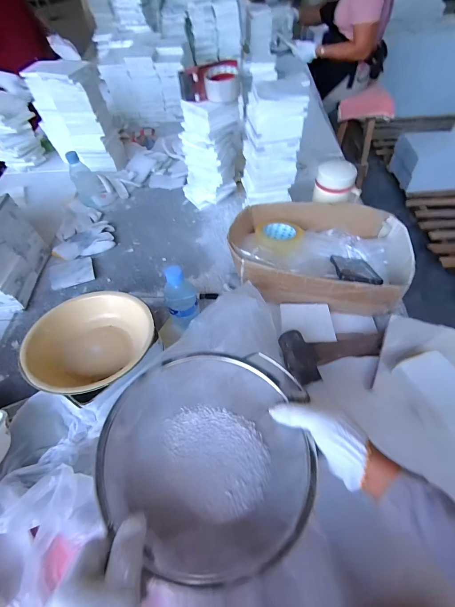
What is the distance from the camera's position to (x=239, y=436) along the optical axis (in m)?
0.414

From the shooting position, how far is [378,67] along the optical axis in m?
1.509

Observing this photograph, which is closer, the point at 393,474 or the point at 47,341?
the point at 393,474

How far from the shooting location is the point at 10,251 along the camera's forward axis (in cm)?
67.1

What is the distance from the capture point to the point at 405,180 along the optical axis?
6.332 feet

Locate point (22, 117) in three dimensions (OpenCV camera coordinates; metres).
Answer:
(-0.632, -0.575, 0.959)

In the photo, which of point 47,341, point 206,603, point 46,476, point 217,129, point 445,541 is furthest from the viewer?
point 217,129

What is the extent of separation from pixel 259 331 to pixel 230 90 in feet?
1.846

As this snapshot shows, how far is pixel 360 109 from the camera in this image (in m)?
1.802

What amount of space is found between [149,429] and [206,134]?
65.7 centimetres

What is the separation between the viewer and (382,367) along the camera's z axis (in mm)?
531

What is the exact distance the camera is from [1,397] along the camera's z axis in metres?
0.576

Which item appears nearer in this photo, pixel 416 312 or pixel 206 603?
pixel 206 603

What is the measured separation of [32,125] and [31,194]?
228mm

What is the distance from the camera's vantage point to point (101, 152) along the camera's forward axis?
934mm

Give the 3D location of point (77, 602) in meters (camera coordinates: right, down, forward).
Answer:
(-0.112, 0.224, 0.232)

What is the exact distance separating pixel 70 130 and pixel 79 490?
941 mm

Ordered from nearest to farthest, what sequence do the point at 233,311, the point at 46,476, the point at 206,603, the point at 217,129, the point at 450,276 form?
the point at 206,603 < the point at 46,476 < the point at 233,311 < the point at 217,129 < the point at 450,276

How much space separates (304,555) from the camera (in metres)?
0.397

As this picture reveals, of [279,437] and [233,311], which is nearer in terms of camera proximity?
[279,437]

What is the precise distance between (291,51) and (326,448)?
1.855m

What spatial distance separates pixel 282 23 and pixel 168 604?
81.71 inches

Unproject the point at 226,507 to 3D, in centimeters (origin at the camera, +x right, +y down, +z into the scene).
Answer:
(-0.1, 23.5, 35.9)
